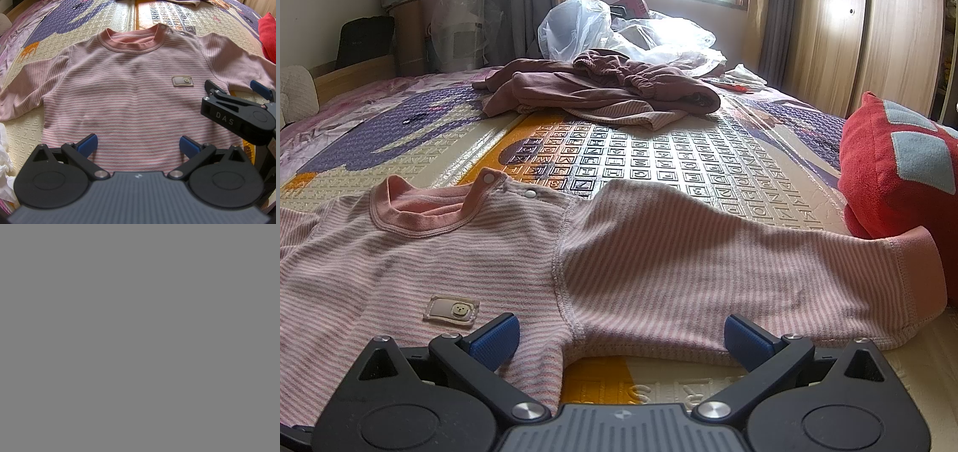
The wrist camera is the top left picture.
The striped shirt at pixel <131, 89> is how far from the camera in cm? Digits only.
18.2
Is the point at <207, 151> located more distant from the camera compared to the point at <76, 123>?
no
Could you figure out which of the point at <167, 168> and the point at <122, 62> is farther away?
point at <122, 62>
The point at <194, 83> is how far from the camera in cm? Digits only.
17.9
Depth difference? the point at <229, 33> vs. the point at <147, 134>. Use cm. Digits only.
8.1
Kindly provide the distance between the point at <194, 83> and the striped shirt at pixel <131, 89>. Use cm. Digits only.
9.6
